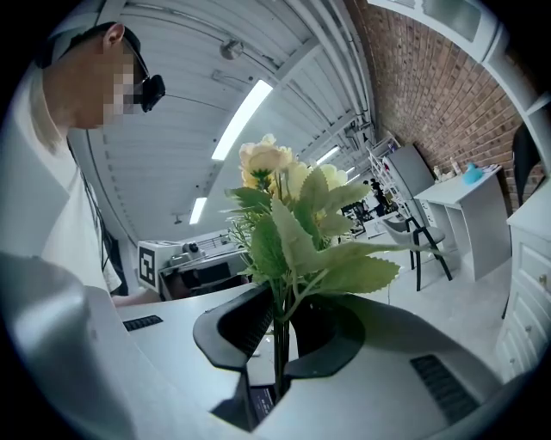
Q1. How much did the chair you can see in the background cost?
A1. Can't tell from the photo

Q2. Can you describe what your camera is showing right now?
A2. A bunch of flowers with green leaves is held between the gripper's jaws in a bright room with a brick wall, white furniture and a person standing to the left.

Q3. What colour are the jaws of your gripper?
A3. Black

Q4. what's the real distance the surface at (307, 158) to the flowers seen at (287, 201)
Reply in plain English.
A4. Straight-line distance, the surface at (307, 158) to the flowers seen at (287, 201): 3.44 m.

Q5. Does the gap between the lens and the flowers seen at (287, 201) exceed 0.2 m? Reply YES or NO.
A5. NO

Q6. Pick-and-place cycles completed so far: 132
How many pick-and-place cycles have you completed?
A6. I have completed 132 pick-and-place cycles so far.

